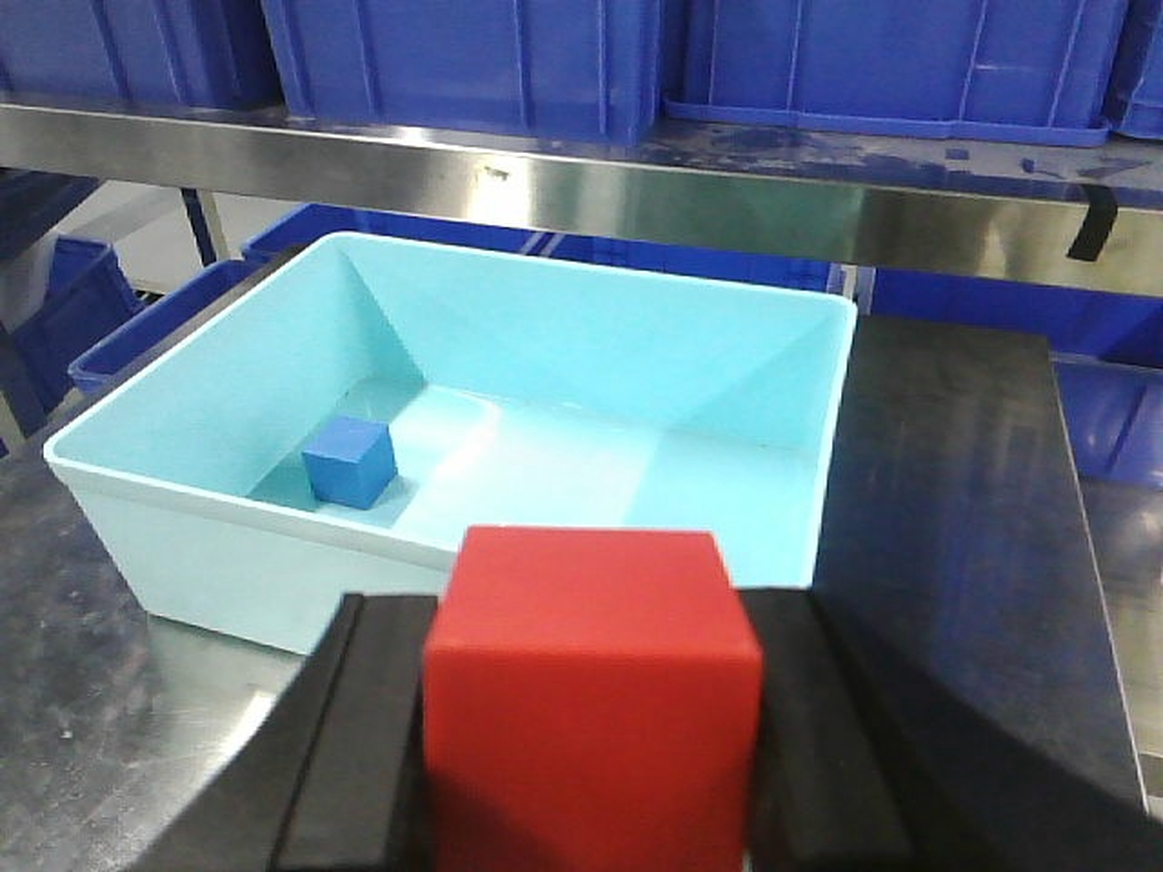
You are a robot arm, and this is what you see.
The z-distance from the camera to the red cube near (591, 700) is 88mm.
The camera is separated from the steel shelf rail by 666mm.
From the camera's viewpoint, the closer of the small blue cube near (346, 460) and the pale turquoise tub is the pale turquoise tub.
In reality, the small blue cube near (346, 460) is 55mm wide.
